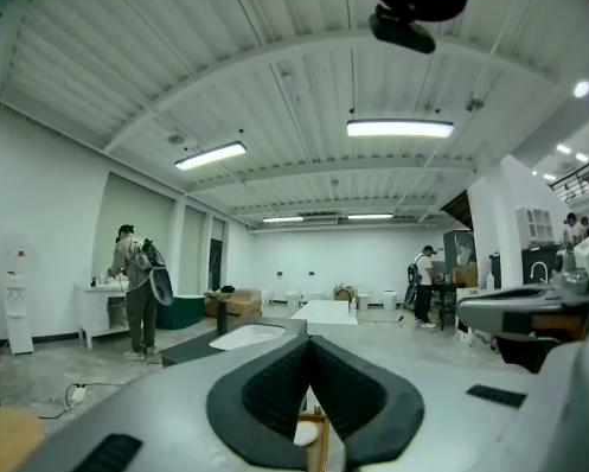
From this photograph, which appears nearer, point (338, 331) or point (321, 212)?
point (338, 331)

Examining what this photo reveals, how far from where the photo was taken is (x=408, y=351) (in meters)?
1.873

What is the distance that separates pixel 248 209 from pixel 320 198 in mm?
2019

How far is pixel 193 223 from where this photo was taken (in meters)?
4.079

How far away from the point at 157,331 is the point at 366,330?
3684mm

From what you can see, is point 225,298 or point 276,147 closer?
point 276,147

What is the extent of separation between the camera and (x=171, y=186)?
3145 mm

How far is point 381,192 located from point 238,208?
3.718 m

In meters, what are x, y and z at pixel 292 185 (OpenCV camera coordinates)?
(-0.054, -1.047, 3.658)

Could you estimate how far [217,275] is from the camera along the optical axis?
15.668 ft

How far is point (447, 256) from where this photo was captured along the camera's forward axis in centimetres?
335.0

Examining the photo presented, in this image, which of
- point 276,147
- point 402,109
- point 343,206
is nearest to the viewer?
point 402,109

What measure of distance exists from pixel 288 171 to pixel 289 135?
28.97 inches

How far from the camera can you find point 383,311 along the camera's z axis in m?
4.180

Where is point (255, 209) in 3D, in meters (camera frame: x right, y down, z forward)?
(-1.072, -0.736, 4.861)

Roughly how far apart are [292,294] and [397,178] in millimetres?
3991

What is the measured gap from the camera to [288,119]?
1.954m

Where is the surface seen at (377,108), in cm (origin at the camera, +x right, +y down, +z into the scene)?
(89.1, -143.4, 164.9)

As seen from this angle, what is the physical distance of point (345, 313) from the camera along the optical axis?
2048 mm

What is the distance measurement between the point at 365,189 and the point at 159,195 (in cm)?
424.0

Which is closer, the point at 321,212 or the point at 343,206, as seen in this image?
the point at 343,206

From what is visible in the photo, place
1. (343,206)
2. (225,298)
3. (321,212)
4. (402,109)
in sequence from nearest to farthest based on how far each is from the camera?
(402,109)
(225,298)
(343,206)
(321,212)

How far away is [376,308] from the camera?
14.706ft
